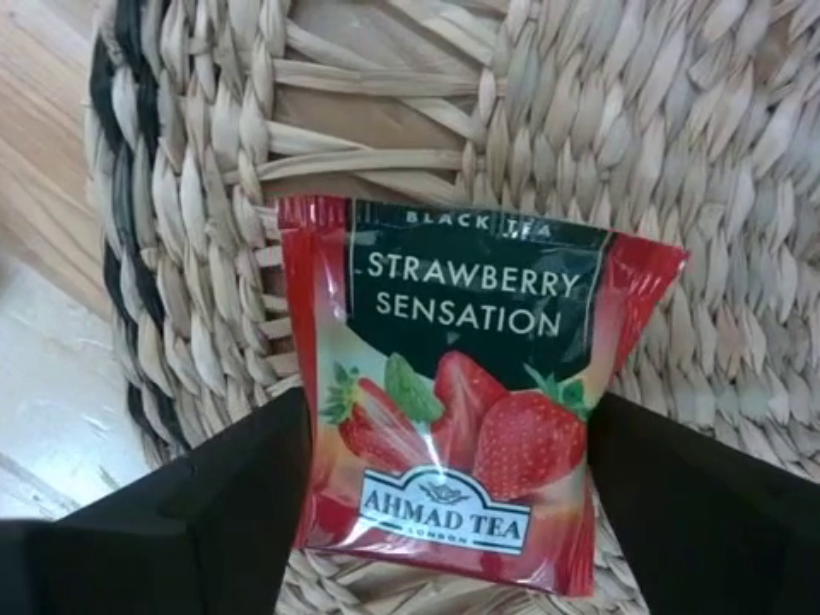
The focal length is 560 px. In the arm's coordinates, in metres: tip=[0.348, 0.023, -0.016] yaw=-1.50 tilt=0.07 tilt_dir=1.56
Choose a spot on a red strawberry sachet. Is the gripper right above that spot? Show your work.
Red strawberry sachet: pixel (456, 419)
Going straight down, the gripper lands at: (450, 405)
Error right in the picture ≈ 0.001 m
Error up in the picture ≈ 0.008 m (measured in the arm's xy plane; from this camera angle, the point appears below the landing spot)
Picture right, in the arm's axes = (cos(yaw), sin(yaw)) = (cos(-1.50), sin(-1.50)) = (0.071, -0.997)
Picture up, in the arm's axes = (-sin(yaw), cos(yaw)) = (0.997, 0.071)
Move = error right * picture right + error up * picture up = 0.001 * (0.071, -0.997) + 0.008 * (0.997, 0.071) = (0.008, 0.000) m
Goal = tip + move = (0.348, 0.023) + (0.008, 0.000) = (0.356, 0.023) m
Length of the move = sqrt(0.008^2 + 0.000^2) = 0.008 m
Lined up (within 0.02 m)? 0.008 < 0.02, so yes
